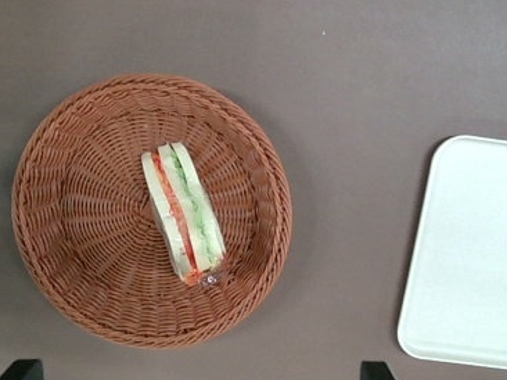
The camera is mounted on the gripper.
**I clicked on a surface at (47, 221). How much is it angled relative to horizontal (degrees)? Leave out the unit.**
52

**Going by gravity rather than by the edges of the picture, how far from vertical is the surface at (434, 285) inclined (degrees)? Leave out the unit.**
89

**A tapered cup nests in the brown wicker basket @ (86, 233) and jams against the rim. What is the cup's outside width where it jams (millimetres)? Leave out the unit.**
277

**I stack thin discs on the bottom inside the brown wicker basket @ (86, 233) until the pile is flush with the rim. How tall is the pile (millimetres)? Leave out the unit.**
42

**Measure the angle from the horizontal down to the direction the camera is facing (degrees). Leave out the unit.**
79

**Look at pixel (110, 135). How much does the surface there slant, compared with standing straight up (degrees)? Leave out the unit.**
88

